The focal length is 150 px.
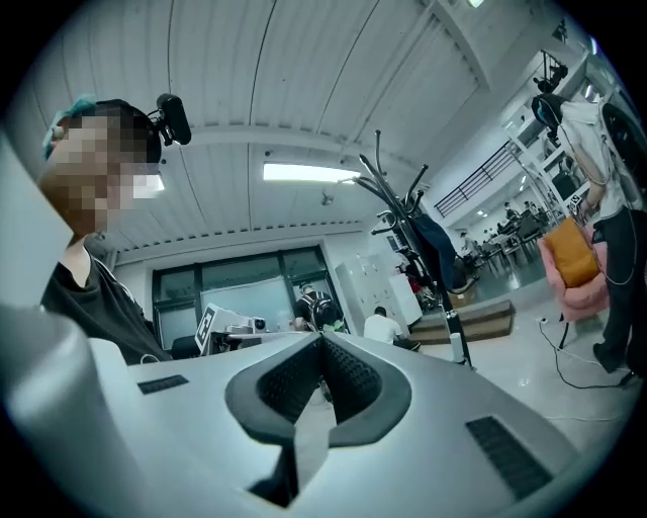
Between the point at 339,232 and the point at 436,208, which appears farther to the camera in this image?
the point at 436,208

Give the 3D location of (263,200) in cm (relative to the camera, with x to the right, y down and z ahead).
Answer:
(-92.1, -89.2, 216.6)

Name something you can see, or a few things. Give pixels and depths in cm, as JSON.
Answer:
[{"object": "rack", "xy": [407, 226], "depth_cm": 51.3}]

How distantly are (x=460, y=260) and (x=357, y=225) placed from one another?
416.6 centimetres

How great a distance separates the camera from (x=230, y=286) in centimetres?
264.8

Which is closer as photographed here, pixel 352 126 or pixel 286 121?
pixel 286 121

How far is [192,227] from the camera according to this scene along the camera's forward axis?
200.6cm

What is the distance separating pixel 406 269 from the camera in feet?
11.335

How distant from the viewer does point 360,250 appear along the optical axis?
3674mm

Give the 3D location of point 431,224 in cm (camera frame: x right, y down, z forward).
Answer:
(36.7, -11.9, 45.2)

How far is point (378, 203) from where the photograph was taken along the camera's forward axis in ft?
10.762

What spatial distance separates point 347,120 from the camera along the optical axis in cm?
137.2

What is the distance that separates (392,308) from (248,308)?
2724 millimetres

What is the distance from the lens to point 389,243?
410.2 cm

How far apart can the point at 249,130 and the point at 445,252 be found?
1746 mm

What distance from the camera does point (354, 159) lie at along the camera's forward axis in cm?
192.2

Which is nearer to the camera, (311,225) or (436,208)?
(311,225)

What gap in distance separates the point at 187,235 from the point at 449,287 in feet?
10.724
